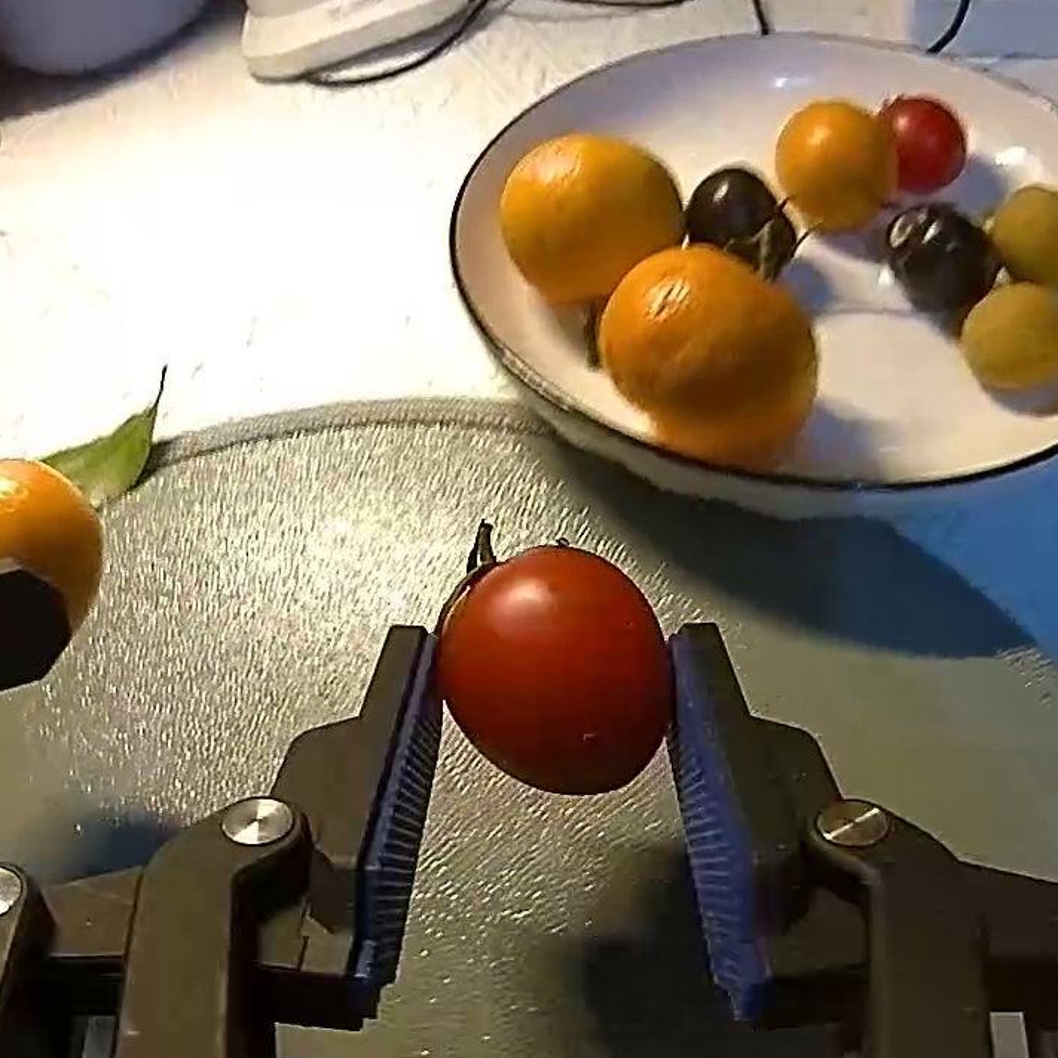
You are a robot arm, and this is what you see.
Is the dark red tomato at 549,656 too wide for a parallel gripper with a 70 millimetres stroke? Yes or no? -> no
Taking the green leaf as the fixed target, in which direction, right or left, must the dark red tomato at 549,656 travel within the frame? -> left
From the dark red tomato at 549,656, is the white plate at 904,421 down or up in the frame? -> up
Where is the white plate at 904,421 relative to the green leaf in the image, left or right? -> right
When the green leaf is the comparison point, does the dark red tomato at 549,656 sit closer to the camera or farther from it? -> closer
Which direction in the image, down or up, should the dark red tomato at 549,656 be moved toward the green leaf? -> up
Looking at the white plate at 904,421, would the dark red tomato at 549,656 have to come closer to the camera or go farther from it to end up there? -> farther
